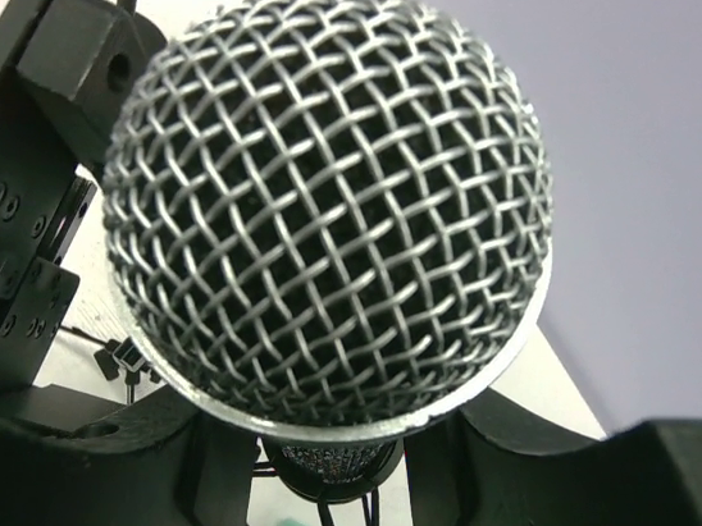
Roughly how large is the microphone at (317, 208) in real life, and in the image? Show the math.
Actual size ≈ 6.5 cm
Edges: (125, 106), (534, 324)
Apparent size = √((534 - 125)² + (324 - 106)²) = 463 px
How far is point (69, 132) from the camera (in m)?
0.111
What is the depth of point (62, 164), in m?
0.128
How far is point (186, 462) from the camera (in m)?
0.067
